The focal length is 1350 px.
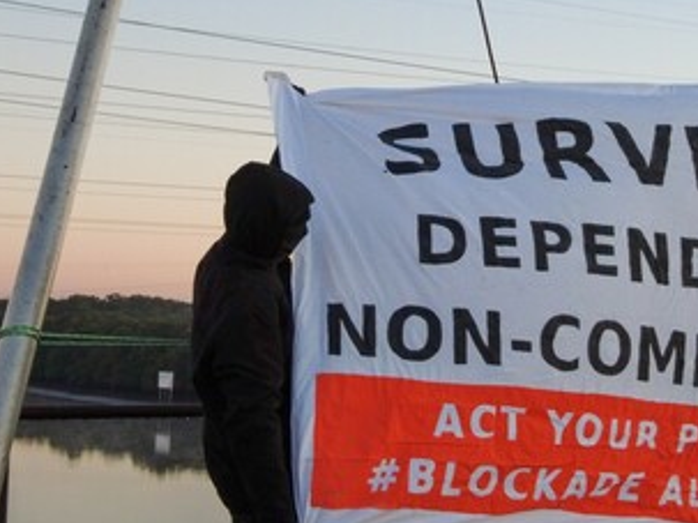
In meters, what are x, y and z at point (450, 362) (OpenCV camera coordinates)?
(0.23, 0.23, 3.07)

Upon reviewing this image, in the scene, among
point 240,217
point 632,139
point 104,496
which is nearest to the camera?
point 240,217

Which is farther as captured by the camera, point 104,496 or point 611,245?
point 104,496

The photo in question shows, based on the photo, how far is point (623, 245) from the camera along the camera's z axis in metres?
3.28

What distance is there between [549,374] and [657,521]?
1.56 feet

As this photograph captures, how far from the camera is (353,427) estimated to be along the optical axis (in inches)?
117

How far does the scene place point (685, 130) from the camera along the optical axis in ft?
11.4

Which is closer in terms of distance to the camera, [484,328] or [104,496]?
[484,328]

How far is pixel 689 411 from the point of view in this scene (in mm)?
3318

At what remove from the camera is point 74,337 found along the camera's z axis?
304cm

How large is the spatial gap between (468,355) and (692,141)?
886mm

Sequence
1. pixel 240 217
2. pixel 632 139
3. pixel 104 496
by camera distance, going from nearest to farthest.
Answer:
pixel 240 217, pixel 632 139, pixel 104 496

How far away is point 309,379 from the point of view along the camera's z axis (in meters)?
2.96

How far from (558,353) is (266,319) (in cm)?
78

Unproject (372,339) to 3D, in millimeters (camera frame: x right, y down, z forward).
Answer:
(52, 176, 3032)

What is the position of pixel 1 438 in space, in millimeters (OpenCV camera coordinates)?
(-670, 343, 2627)

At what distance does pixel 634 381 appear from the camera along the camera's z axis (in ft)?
10.7

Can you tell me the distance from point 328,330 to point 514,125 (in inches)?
29.1

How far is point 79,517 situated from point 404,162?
16934 mm

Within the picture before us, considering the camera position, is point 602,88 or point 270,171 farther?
point 602,88

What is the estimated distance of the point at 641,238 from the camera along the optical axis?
130 inches

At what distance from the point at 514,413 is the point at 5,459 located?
1.14 m

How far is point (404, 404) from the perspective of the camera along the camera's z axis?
3025 millimetres
